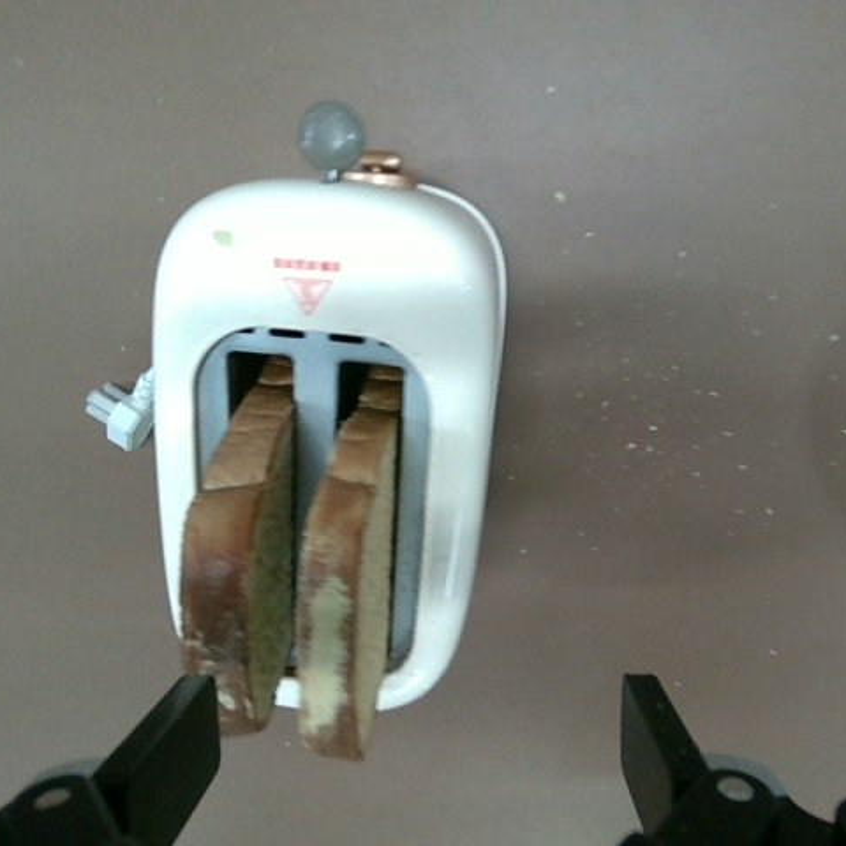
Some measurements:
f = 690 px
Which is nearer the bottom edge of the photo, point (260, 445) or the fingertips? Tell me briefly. The fingertips are nearer the bottom of the photo than point (260, 445).
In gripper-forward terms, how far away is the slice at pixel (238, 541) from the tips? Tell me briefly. Close to 3.8 cm.
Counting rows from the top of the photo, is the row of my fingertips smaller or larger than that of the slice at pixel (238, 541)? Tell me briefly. The row number is larger for the fingertips.
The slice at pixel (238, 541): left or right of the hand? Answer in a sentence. That's left.
